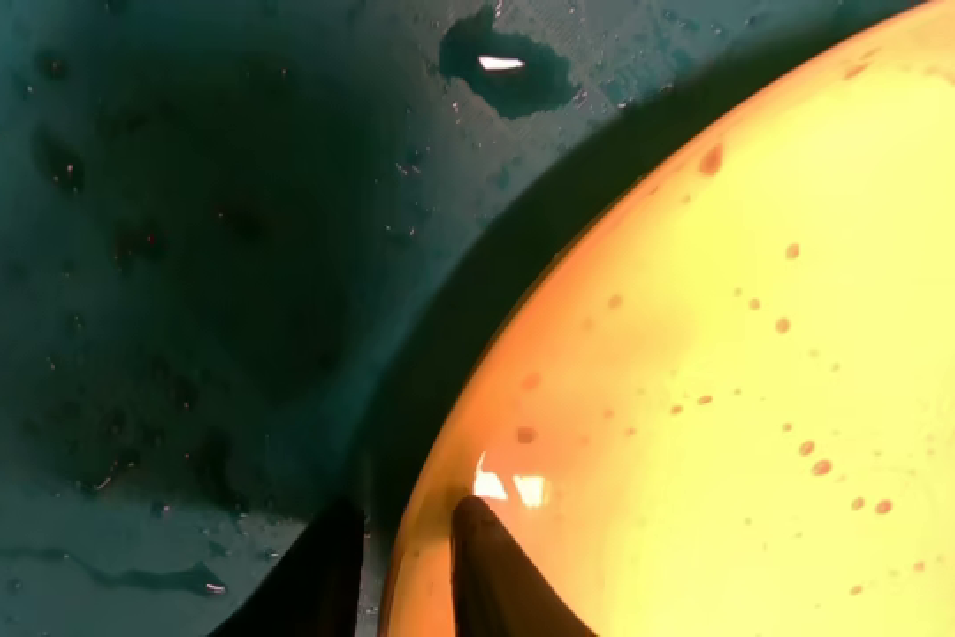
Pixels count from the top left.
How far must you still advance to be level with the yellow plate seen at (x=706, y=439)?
1.2 cm
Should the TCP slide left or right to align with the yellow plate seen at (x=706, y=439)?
right
